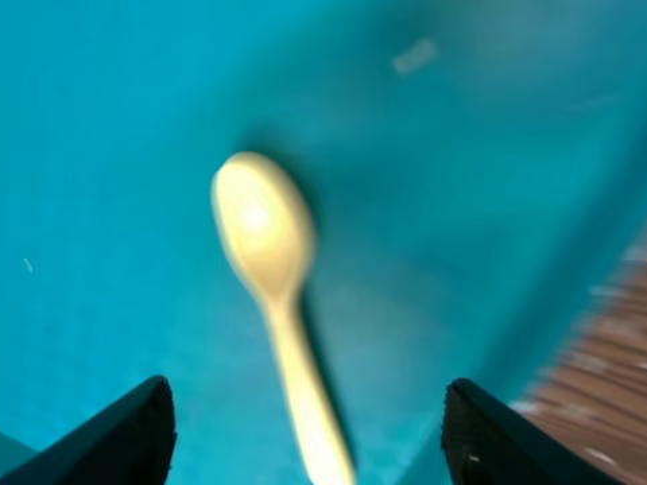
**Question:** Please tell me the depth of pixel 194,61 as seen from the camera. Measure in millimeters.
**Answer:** 154 mm

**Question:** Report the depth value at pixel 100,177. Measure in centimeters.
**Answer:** 17.7 cm

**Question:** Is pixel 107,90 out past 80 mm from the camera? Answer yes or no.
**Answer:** yes

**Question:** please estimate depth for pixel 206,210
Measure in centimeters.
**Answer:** 17.3 cm

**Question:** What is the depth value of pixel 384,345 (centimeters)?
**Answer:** 18.0 cm

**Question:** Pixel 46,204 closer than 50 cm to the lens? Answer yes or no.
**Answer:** yes

